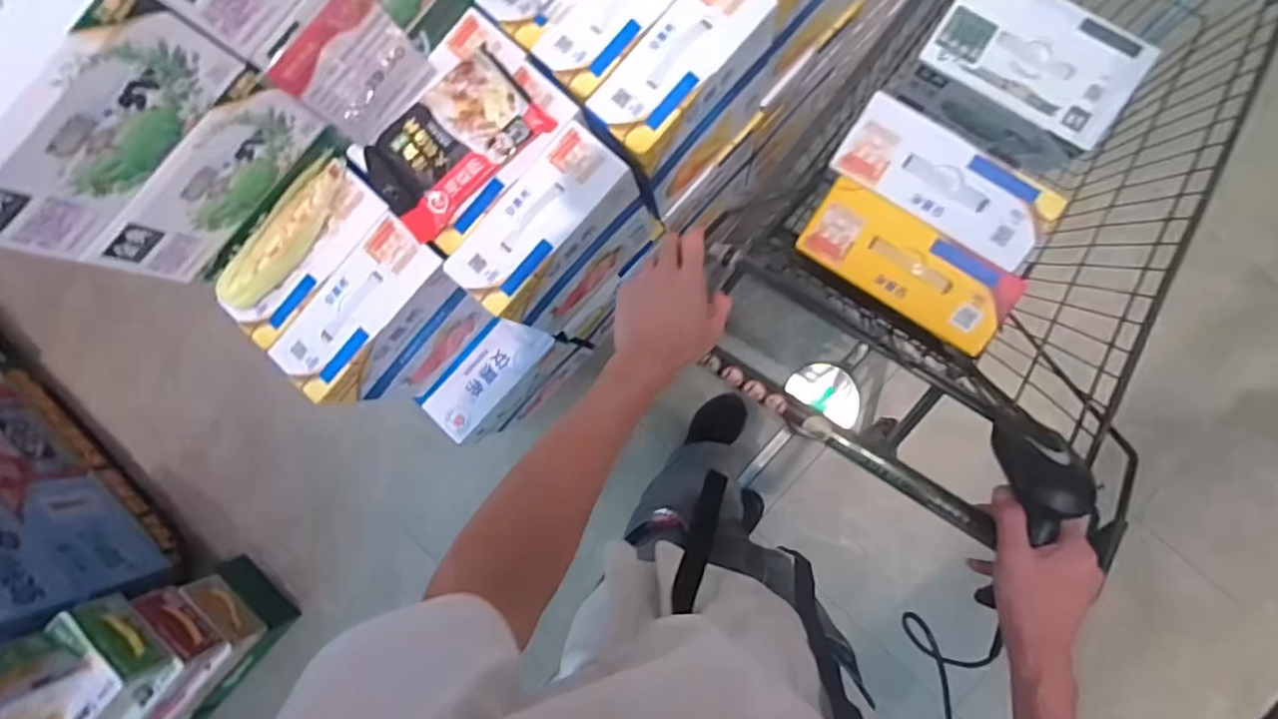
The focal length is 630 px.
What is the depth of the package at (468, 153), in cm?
87.2
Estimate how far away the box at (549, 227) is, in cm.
103.5
